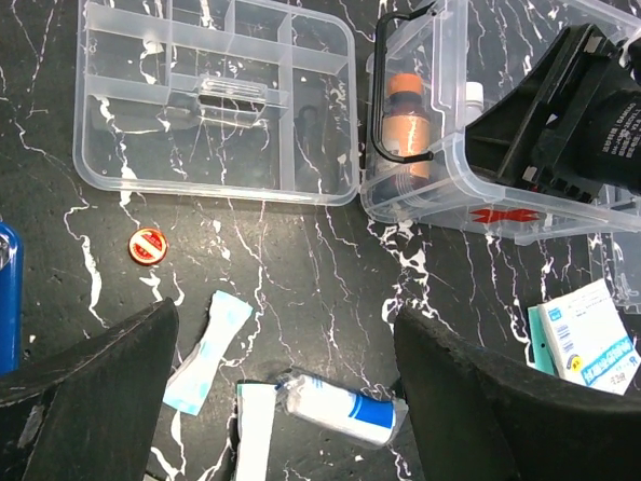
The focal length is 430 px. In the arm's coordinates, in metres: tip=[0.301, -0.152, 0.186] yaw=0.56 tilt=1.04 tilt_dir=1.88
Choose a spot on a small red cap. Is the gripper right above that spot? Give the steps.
Small red cap: at (148, 247)
Where the gripper would land: (197, 314)
Gap right in the image ≈ -0.037 m
Gap up in the image ≈ 0.045 m
Image right, in the arm's axes = (cos(yaw), sin(yaw)) = (cos(0.56), sin(0.56)) = (0.847, 0.531)
Image up, in the arm's axes = (-sin(yaw), cos(yaw)) = (-0.531, 0.847)
Move = gap right · image right + gap up · image up = -0.037 · (0.847, 0.531) + 0.045 · (-0.531, 0.847) = (-0.055, 0.018) m
Target = tip + move = (0.301, -0.152) + (-0.055, 0.018) = (0.246, -0.134) m
Distance to move = √((-0.055)² + 0.018²) = 0.058 m
Lined up (within 0.02 m)? 0.058 ≥ 0.02, so no
